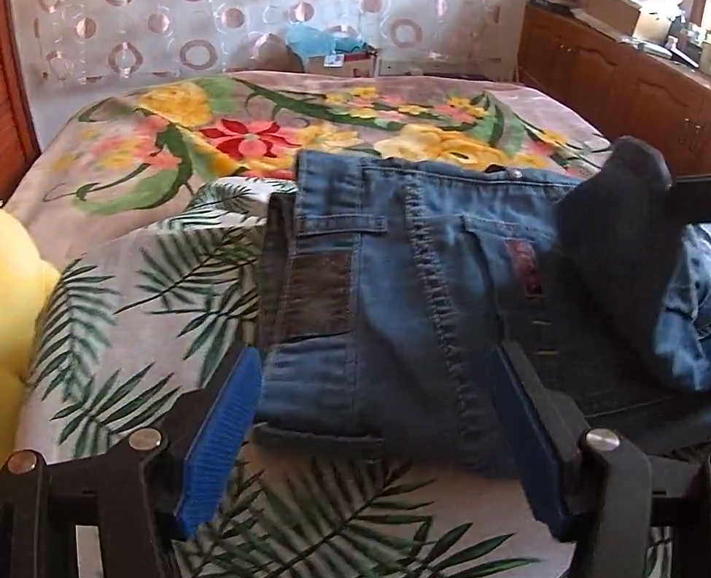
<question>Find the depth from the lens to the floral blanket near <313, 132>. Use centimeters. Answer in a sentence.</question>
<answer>It's about 99.9 cm away.</answer>
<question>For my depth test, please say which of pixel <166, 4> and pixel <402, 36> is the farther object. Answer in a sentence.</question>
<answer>Pixel <402, 36> is further away.</answer>
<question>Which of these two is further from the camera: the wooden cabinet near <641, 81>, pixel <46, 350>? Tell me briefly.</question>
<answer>Looks like the wooden cabinet near <641, 81>.</answer>
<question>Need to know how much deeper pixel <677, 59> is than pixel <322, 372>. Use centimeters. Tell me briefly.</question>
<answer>Roughly 101.2 cm farther from the camera.</answer>
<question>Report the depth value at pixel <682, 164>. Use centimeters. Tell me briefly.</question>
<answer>Approximately 119.4 cm.</answer>
